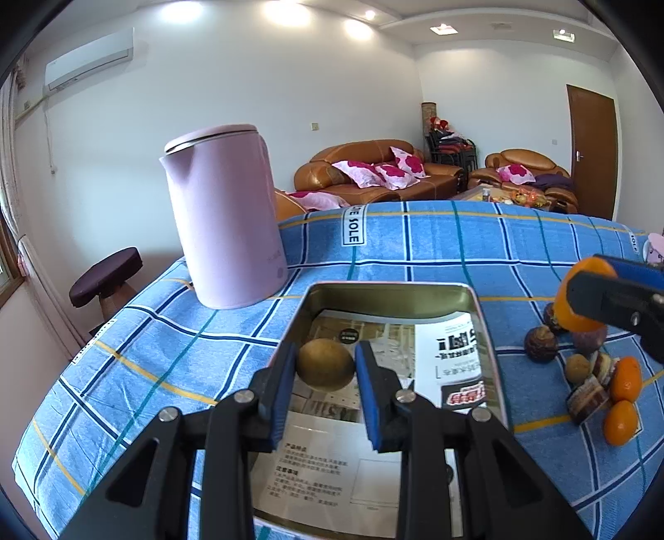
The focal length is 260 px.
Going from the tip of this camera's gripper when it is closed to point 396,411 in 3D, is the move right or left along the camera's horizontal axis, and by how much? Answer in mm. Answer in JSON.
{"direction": "right", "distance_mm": 24}

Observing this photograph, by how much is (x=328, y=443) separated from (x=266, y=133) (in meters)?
2.435

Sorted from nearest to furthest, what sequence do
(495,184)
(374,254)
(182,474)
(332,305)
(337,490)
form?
(182,474)
(337,490)
(332,305)
(374,254)
(495,184)

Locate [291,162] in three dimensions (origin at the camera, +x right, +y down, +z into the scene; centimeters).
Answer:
(-32.8, -118.8, 225.8)

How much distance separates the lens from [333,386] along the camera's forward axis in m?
0.110

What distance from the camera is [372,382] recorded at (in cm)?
8.6

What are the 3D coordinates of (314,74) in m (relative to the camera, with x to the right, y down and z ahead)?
(-0.107, -2.234, 2.029)

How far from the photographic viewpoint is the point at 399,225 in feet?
1.126

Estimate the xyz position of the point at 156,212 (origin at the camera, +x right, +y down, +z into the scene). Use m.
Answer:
(-1.305, -0.560, 1.596)

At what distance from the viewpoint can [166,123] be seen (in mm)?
1394

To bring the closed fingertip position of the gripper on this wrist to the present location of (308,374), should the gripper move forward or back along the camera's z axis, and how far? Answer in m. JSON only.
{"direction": "back", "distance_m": 0.020}

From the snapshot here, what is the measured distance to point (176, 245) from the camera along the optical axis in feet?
5.890

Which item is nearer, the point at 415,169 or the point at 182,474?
the point at 182,474

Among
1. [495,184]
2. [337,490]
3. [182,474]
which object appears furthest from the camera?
[495,184]

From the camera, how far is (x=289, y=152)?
2211 millimetres

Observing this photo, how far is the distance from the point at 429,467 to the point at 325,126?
2.887 meters

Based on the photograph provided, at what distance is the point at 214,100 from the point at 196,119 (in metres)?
0.238

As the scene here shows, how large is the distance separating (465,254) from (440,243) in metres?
0.039

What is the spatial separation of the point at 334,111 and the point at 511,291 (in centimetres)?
286.7

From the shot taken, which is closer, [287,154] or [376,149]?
[287,154]

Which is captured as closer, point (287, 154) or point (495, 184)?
point (287, 154)

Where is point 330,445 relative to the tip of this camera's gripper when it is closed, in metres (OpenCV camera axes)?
(0.004, 0.073, 0.016)

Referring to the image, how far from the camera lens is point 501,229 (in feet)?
0.992

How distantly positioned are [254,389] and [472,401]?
6.06 inches

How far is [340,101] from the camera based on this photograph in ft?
7.697

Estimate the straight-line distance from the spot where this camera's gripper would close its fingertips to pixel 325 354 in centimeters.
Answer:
2.0

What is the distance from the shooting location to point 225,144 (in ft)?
0.718
